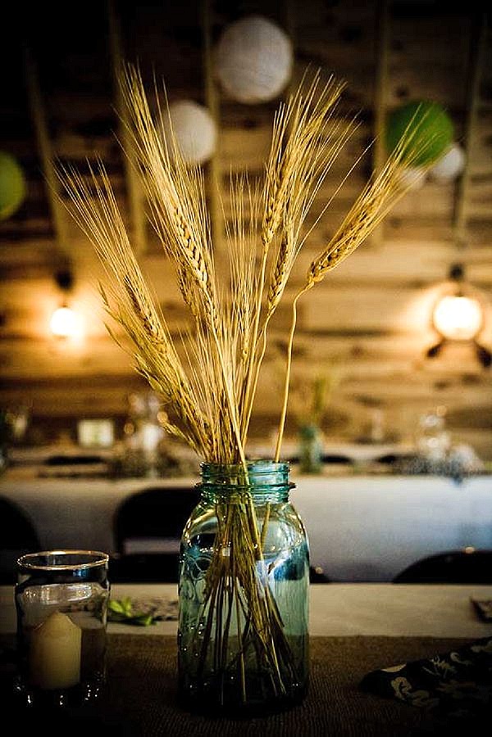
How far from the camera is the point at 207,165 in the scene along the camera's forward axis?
5.99 meters

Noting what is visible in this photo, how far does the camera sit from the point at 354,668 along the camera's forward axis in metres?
0.97

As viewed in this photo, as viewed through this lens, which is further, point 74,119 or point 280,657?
point 74,119

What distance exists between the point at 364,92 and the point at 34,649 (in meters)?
5.55

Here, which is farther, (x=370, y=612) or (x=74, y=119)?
(x=74, y=119)

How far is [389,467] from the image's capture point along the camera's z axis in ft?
11.1

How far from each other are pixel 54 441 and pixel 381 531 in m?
4.21

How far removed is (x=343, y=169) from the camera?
598cm

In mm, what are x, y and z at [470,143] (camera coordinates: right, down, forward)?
(1488, -1493, 5852)

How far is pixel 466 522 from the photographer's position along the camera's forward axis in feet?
9.48

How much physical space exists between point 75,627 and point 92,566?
0.06 metres

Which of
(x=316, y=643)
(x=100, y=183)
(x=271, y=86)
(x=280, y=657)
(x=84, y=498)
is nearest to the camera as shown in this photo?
(x=280, y=657)

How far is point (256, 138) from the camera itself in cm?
594

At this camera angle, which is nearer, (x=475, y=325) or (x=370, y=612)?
(x=370, y=612)

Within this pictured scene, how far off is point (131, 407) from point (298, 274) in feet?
10.1

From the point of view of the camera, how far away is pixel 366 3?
5617 mm

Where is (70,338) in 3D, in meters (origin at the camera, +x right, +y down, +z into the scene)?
(-1.30, -0.22, 6.55)

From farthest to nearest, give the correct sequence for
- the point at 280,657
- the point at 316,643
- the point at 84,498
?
the point at 84,498 → the point at 316,643 → the point at 280,657

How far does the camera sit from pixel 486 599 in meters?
1.30

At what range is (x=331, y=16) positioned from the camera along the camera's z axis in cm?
569

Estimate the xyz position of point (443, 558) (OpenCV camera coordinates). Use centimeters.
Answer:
(36, 35, 162)

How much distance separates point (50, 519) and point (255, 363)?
84.8 inches

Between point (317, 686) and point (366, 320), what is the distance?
566 cm
